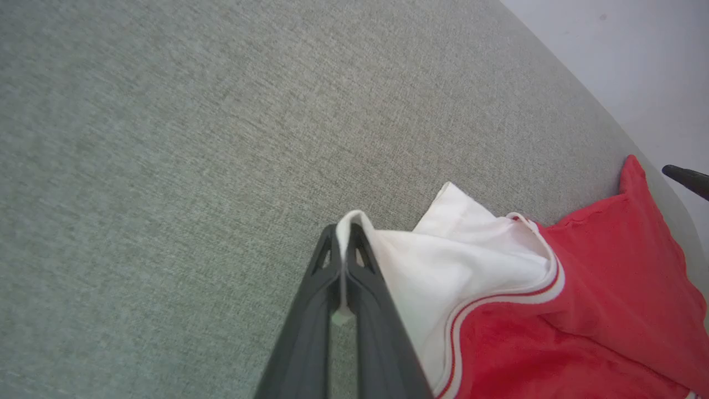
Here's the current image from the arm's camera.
Q: If I'm looking through this camera, how far away is point [606, 151]?
A: about 9.8 inches
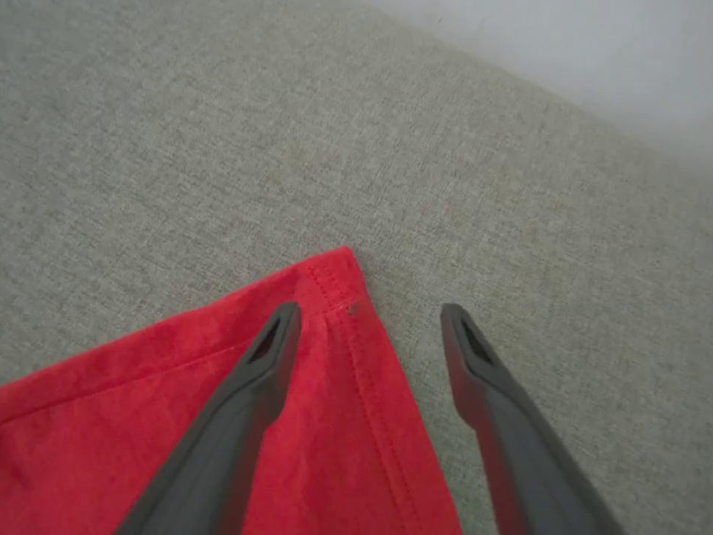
Q: If I'm looking through this camera, how far away is point [535, 103]?
A: about 7.9 inches
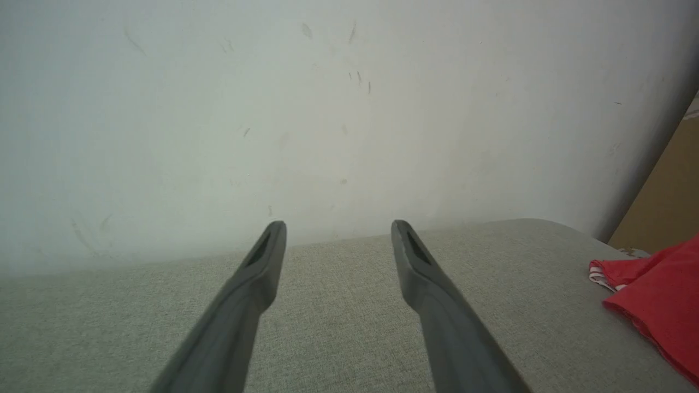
Q: If I'm looking through this camera, how far away is point [374, 269]?
A: about 11.0 inches
